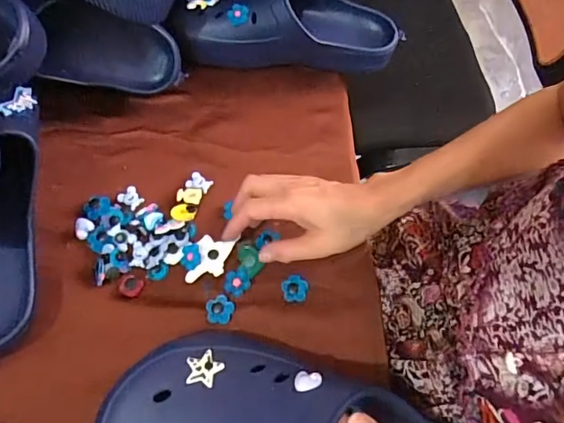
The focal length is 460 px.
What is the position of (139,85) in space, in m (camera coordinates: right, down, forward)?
(-0.161, -0.144, 0.516)

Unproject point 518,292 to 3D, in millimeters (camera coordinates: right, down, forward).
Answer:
(153, 51, 300)

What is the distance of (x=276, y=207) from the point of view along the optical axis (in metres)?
0.400

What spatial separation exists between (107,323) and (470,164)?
1.180ft

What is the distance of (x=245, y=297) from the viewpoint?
17.63 inches

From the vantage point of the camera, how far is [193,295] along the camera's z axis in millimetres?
447

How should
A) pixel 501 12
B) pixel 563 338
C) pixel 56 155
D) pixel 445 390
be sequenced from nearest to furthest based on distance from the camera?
1. pixel 563 338
2. pixel 445 390
3. pixel 56 155
4. pixel 501 12

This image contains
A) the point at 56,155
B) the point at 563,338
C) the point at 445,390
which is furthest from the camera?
the point at 56,155

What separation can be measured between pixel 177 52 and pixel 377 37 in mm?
245

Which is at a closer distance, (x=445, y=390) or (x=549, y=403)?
(x=549, y=403)

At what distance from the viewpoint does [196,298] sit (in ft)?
1.461

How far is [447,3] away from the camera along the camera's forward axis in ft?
3.184

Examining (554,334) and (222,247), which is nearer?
(554,334)

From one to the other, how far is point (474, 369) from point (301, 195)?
18.2cm

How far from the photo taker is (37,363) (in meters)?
0.428

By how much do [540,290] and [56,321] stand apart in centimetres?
39.8

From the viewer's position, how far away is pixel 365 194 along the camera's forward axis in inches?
15.81

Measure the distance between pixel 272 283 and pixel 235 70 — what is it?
0.275m

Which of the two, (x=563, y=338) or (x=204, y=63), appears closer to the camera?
(x=563, y=338)

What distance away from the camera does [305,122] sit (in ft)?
1.784

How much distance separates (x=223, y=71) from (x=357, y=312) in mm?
328

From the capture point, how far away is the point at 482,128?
1.373ft

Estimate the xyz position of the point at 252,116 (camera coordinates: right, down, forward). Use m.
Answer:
(-0.035, -0.116, 0.546)
